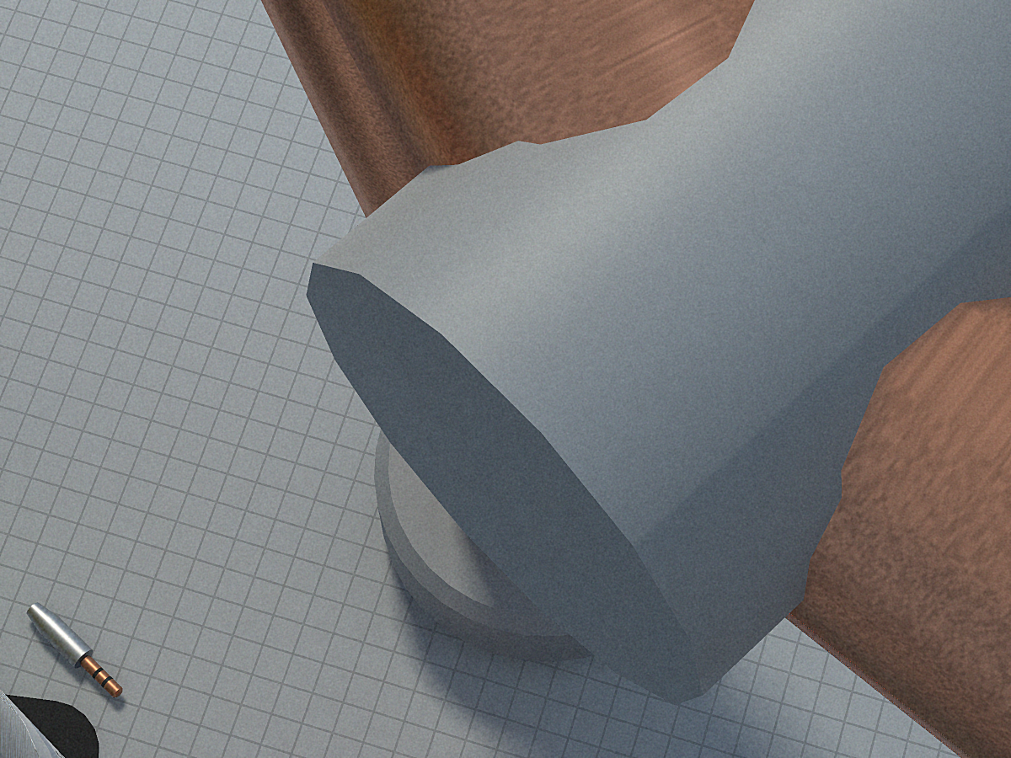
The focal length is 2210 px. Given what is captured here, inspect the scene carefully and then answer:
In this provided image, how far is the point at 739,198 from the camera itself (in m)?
0.243

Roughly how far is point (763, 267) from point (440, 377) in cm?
3.9

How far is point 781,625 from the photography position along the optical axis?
1.980ft

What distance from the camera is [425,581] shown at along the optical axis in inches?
22.66

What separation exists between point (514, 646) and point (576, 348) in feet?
1.168

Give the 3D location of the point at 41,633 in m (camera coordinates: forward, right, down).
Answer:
(0.600, -0.126, 0.069)

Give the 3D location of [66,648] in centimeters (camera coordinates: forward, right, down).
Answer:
(59.6, -11.8, 7.3)

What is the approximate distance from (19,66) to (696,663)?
46.9cm

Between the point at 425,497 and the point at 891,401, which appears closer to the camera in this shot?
the point at 891,401

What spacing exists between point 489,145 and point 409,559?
33.1 centimetres

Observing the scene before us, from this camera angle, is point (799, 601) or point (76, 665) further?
point (76, 665)

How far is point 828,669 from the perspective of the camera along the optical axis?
0.599 metres

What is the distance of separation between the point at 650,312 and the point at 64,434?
1.355ft

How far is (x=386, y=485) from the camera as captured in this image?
58.3 centimetres

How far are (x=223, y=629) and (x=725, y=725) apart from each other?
0.139 metres

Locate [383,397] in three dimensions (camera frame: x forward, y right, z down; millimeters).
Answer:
(282, -16, 2)

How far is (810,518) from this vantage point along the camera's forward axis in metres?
0.248

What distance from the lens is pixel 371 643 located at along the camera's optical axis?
603 mm

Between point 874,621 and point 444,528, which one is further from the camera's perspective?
point 444,528

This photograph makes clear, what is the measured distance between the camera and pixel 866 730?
0.593 metres

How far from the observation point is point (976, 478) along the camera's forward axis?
0.246 metres
